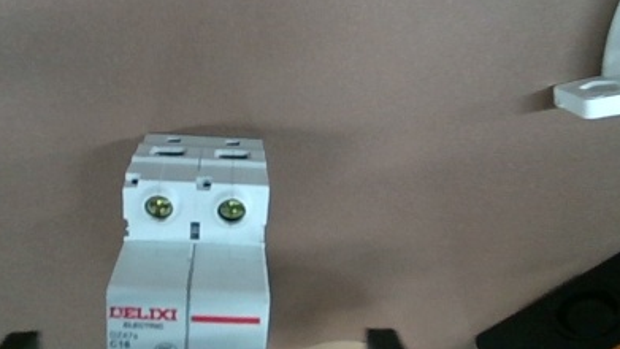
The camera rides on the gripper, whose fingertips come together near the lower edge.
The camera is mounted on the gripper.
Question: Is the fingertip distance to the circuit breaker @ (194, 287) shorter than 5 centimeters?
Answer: Yes.

